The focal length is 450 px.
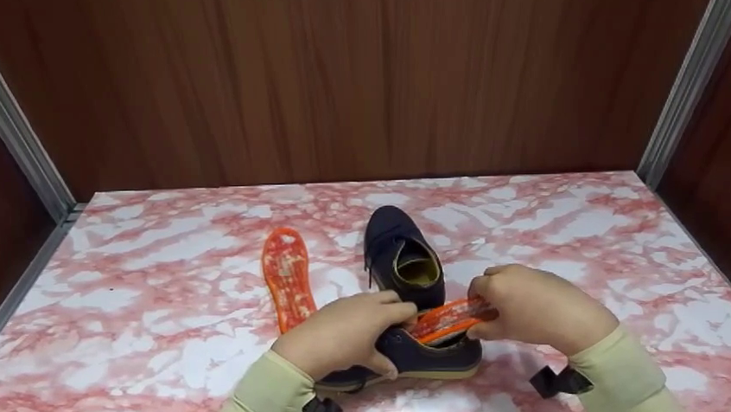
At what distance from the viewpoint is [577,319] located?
0.41 meters

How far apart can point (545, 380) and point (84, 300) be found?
2.186ft

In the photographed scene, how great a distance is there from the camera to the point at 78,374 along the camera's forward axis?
614 mm

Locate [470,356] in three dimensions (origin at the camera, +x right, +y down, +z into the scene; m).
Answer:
(0.132, 0.189, 0.556)

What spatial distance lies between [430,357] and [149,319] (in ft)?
1.38

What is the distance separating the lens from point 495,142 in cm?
91.1

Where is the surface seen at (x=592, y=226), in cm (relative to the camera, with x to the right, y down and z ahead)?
(41.4, 3.6, 80.2)

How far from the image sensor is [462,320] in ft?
1.78

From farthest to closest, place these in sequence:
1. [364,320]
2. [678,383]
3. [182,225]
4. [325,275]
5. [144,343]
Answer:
[182,225] > [325,275] > [144,343] > [678,383] > [364,320]

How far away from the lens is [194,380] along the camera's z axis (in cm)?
60.0

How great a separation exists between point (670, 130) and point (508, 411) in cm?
67.6

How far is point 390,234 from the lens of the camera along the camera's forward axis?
683 mm

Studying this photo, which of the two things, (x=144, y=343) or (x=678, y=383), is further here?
(x=144, y=343)

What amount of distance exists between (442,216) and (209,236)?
0.42 metres

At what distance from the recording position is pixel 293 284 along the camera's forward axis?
71.3 cm

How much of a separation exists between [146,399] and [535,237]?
0.64 m

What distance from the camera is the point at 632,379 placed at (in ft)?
1.27

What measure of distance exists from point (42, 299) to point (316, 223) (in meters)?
0.43

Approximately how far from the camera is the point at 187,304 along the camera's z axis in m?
0.70

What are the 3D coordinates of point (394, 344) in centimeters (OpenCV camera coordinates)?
(3.5, 16.7, 54.1)

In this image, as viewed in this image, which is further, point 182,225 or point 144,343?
point 182,225

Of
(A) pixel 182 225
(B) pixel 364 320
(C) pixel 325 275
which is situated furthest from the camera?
(A) pixel 182 225
